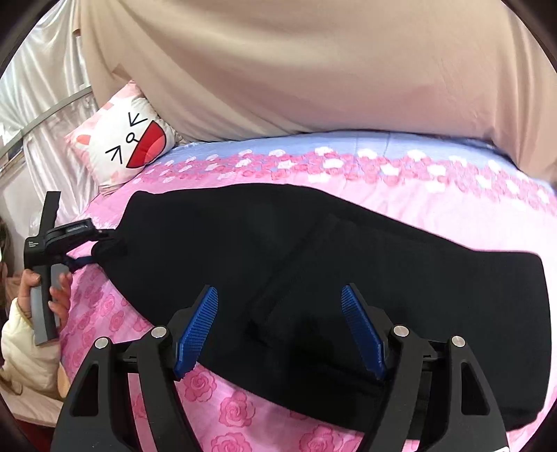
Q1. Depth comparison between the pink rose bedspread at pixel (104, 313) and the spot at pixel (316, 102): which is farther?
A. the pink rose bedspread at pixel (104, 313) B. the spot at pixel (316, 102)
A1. B

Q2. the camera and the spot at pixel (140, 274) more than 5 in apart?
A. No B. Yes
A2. B

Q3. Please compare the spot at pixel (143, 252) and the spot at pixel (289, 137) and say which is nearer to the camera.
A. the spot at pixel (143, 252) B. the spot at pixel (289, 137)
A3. A

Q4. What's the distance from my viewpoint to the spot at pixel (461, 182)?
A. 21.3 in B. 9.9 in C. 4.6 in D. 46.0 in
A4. B

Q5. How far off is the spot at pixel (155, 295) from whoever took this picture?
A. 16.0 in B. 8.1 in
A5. B

